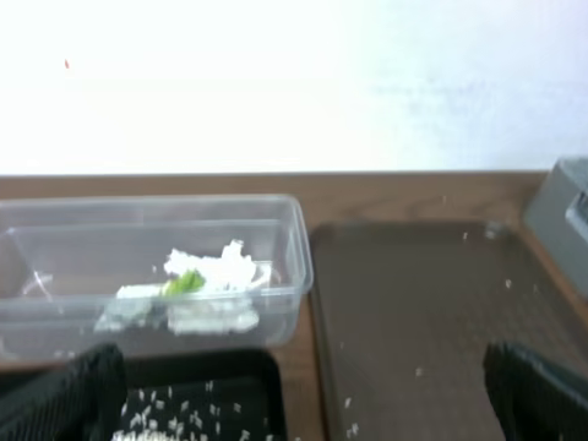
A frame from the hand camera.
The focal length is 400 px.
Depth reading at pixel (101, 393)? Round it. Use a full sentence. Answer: The camera sees pixel (101, 393) at a depth of 9cm.
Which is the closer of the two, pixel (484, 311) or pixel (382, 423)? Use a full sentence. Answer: In the depth comparison of pixel (484, 311) and pixel (382, 423), the closer one is pixel (382, 423).
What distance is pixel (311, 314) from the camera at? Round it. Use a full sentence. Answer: Looking through the camera, pixel (311, 314) is about 44cm away.
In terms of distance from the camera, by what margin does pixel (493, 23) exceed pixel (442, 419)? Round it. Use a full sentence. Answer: The distance from the camera to pixel (493, 23) exceeds that to pixel (442, 419) by 16cm.
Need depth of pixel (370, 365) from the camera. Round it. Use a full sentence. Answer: Pixel (370, 365) sits 39cm from the camera.
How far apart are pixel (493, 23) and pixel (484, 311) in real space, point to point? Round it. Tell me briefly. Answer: Straight-line distance, pixel (493, 23) to pixel (484, 311): 37cm.
